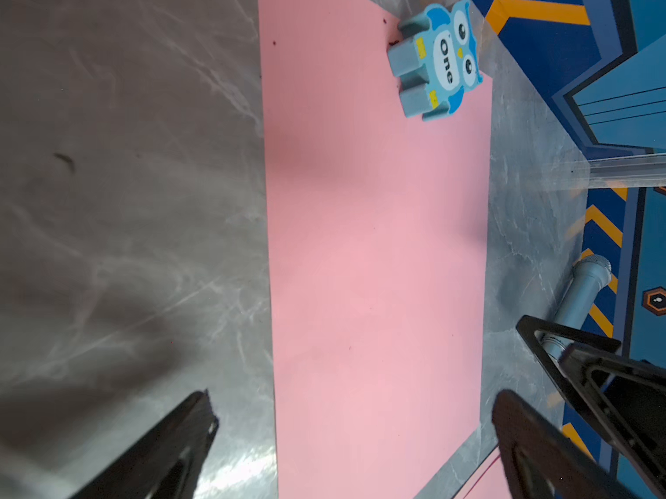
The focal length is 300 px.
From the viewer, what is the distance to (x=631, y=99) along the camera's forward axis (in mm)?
330

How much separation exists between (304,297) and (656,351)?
689mm

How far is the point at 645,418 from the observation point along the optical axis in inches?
6.13

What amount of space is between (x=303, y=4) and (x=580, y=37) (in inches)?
11.13

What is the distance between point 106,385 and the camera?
0.321 ft

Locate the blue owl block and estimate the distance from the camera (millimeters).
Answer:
[437, 58], 156 millimeters

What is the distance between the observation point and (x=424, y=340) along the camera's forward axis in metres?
0.207

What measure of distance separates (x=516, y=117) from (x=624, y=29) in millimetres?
103

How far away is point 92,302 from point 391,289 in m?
0.136

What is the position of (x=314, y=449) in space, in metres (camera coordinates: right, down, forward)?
(-0.009, 0.094, 0.153)

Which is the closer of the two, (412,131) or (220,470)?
(220,470)

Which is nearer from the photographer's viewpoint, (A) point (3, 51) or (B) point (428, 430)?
(A) point (3, 51)

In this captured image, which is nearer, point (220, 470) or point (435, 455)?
point (220, 470)

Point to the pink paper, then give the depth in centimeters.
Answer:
(376, 254), 16.7 centimeters

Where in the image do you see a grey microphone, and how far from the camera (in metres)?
(581,291), 0.418 metres

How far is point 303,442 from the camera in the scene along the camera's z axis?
0.148 m

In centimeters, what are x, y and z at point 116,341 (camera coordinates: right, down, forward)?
(-6.7, 2.7, 9.8)

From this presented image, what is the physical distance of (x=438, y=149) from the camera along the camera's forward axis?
194 millimetres

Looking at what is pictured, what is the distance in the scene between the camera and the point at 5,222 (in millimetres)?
81

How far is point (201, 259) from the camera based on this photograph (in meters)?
0.111
